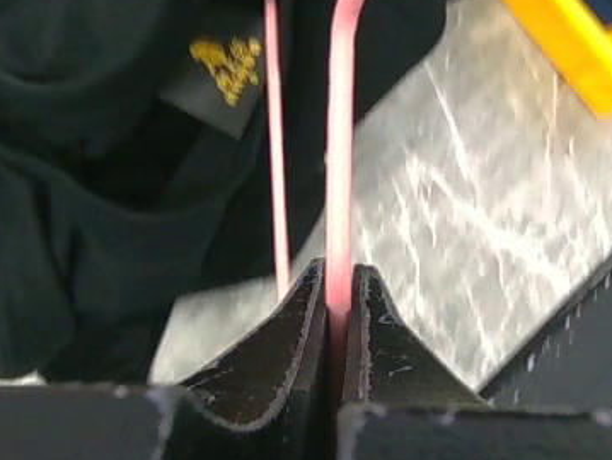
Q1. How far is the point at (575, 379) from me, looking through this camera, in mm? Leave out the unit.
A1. 414

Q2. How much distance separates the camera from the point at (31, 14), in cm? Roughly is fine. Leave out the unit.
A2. 28

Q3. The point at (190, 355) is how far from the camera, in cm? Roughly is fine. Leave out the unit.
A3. 38

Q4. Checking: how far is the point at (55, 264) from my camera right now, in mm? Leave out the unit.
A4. 286

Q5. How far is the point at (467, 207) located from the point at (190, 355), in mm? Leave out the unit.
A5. 194

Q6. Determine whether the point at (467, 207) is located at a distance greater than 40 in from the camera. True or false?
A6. False.

